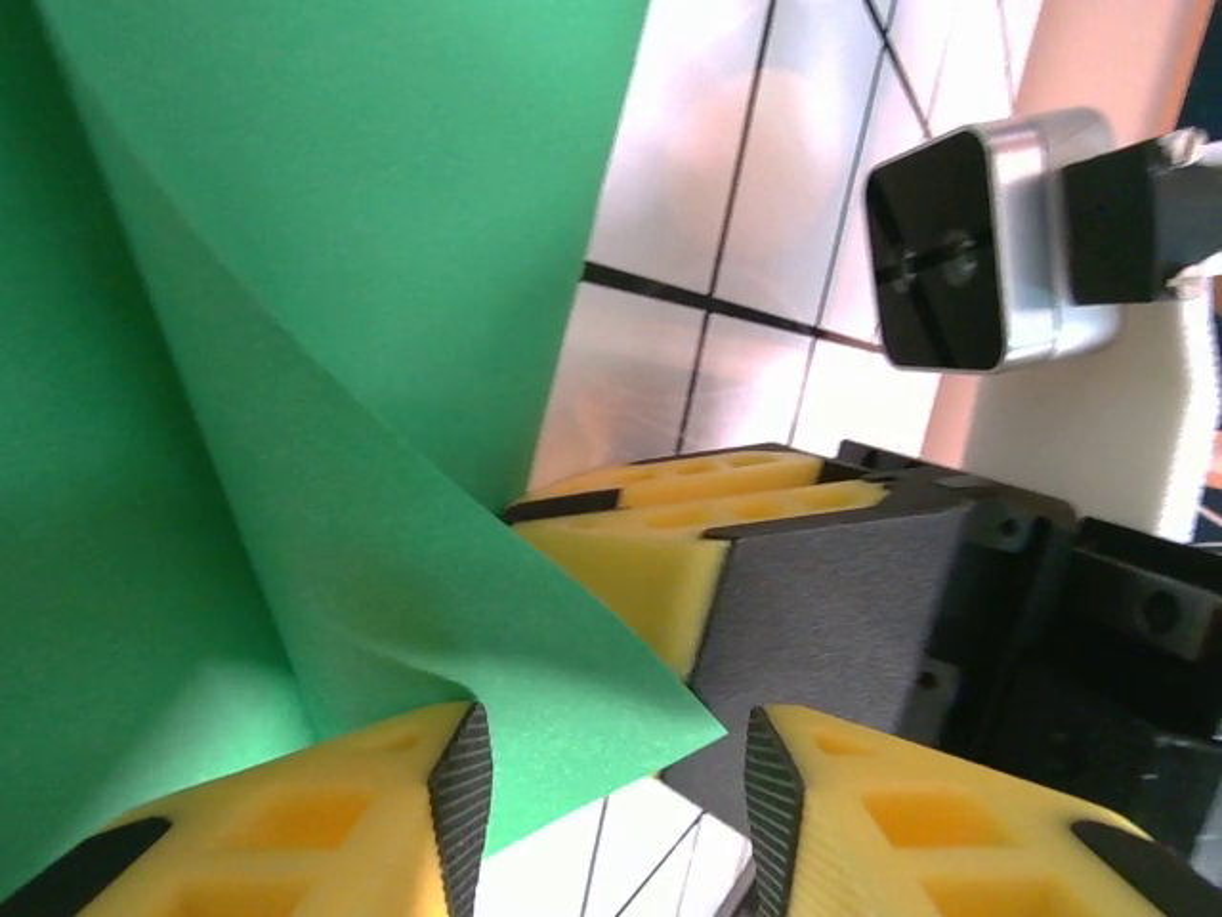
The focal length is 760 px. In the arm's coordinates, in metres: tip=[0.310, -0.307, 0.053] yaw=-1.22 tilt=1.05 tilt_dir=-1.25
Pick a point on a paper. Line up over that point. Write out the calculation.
Paper: pixel (289, 383)
Spot straight below the gripper: (536, 700)
Offset right in the image ≈ -0.012 m
Offset up in the image ≈ 0.045 m
Image right, in the arm's axes = (cos(yaw), sin(yaw)) = (cos(-1.22), sin(-1.22)) = (0.344, -0.939)
Image up, in the arm's axes = (-sin(yaw), cos(yaw)) = (0.939, 0.344)
Move = offset right × image right + offset up × image up = -0.012 × (0.344, -0.939) + 0.045 × (0.939, 0.344) = (0.038, 0.027) m
New position = tip + move = (0.310, -0.307) + (0.038, 0.027) = (0.348, -0.280) m
Distance to move = √(0.038² + 0.027²) = 0.047 m
Lined up before moving (within 0.02 m)? 0.047 ≥ 0.02, so no
